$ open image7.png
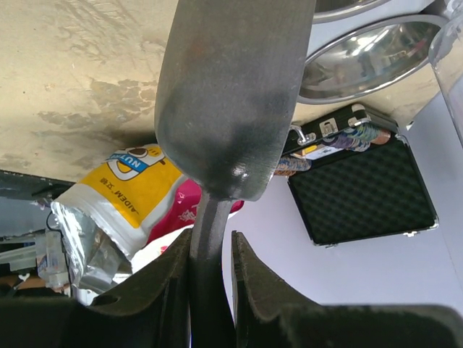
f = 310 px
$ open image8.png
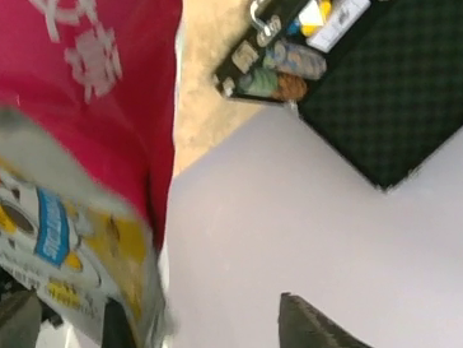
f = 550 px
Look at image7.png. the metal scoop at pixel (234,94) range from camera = 9.8 centimeters.
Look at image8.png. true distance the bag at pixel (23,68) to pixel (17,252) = 15.1 centimeters.
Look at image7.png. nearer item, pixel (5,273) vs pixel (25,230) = Pixel (25,230).
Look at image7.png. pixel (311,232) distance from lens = 82.7 centimeters.
